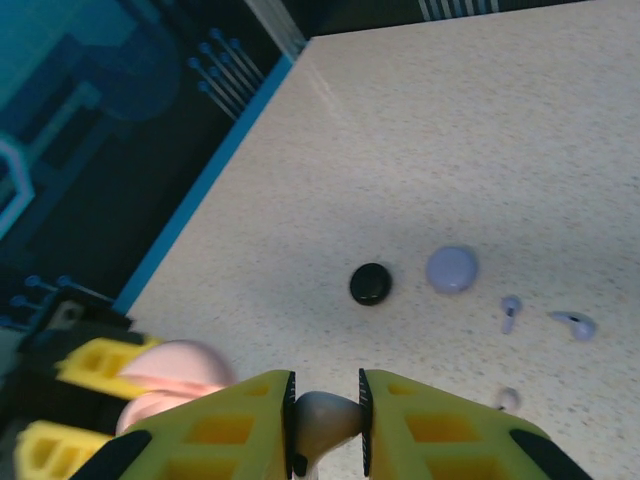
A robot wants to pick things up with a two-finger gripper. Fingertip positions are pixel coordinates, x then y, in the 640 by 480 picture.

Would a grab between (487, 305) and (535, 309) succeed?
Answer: Yes

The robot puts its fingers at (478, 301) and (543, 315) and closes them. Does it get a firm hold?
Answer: Yes

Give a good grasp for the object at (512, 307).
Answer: [[489, 303], [529, 313]]

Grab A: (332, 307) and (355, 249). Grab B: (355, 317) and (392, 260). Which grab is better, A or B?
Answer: B

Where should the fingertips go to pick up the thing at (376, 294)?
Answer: [[351, 309], [395, 264]]

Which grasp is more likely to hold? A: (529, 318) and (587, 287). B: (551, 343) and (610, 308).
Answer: B

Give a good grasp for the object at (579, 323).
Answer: [[560, 338], [598, 313]]

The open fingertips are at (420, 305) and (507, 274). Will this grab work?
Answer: No

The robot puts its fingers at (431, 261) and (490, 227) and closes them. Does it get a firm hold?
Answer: No

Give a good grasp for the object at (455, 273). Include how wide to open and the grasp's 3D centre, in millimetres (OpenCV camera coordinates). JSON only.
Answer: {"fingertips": [[422, 289], [484, 256]], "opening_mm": 69, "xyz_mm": [134, 30, 398]}

